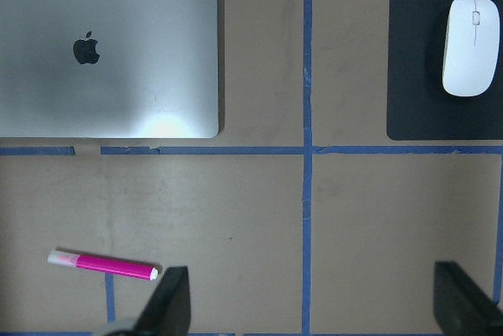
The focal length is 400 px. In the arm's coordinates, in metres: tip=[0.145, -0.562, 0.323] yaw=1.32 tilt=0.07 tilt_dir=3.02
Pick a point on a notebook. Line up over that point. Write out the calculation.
Notebook: at (108, 41)
Going straight down, the gripper lands at: (293, 165)
Offset right in the picture: about -0.209 m
Offset up in the picture: about 0.150 m
Picture right, in the arm's axes = (cos(yaw), sin(yaw)) = (cos(1.32), sin(1.32)) = (0.248, 0.969)
Picture up, in the arm's axes = (-sin(yaw), cos(yaw)) = (-0.969, 0.248)
Move = offset right * picture right + offset up * picture up = -0.209 * (0.248, 0.969) + 0.150 * (-0.969, 0.248) = (-0.197, -0.165) m
Goal = tip + move = (0.145, -0.562) + (-0.197, -0.165) = (-0.052, -0.727) m
Distance to move = sqrt((-0.197)^2 + (-0.165)^2) = 0.257 m
Lined up before the move (within 0.02 m)? 0.257 >= 0.02, so no
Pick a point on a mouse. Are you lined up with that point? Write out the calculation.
Mouse: at (470, 46)
Going straight down, the gripper lands at: (293, 165)
Offset right in the picture: about 0.194 m
Offset up in the picture: about 0.131 m
Picture right, in the arm's axes = (cos(yaw), sin(yaw)) = (cos(1.32), sin(1.32)) = (0.248, 0.969)
Picture up, in the arm's axes = (-sin(yaw), cos(yaw)) = (-0.969, 0.248)
Move = offset right * picture right + offset up * picture up = 0.194 * (0.248, 0.969) + 0.131 * (-0.969, 0.248) = (-0.079, 0.220) m
Goal = tip + move = (0.145, -0.562) + (-0.079, 0.220) = (0.066, -0.342) m
Distance to move = sqrt((-0.079)^2 + 0.220^2) = 0.234 m
Lined up (within 0.02 m)? 0.234 >= 0.02, so no
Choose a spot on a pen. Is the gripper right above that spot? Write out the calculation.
Pen: at (103, 263)
Going straight down, the gripper lands at: (293, 165)
Offset right in the picture: about -0.234 m
Offset up in the picture: about -0.115 m
Picture right, in the arm's axes = (cos(yaw), sin(yaw)) = (cos(1.32), sin(1.32)) = (0.248, 0.969)
Picture up, in the arm's axes = (-sin(yaw), cos(yaw)) = (-0.969, 0.248)
Move = offset right * picture right + offset up * picture up = -0.234 * (0.248, 0.969) + (-0.115) * (-0.969, 0.248) = (0.053, -0.255) m
Goal = tip + move = (0.145, -0.562) + (0.053, -0.255) = (0.198, -0.817) m
Distance to move = sqrt(0.053^2 + (-0.255)^2) = 0.260 m
Lined up (within 0.02 m)? 0.260 >= 0.02, so no
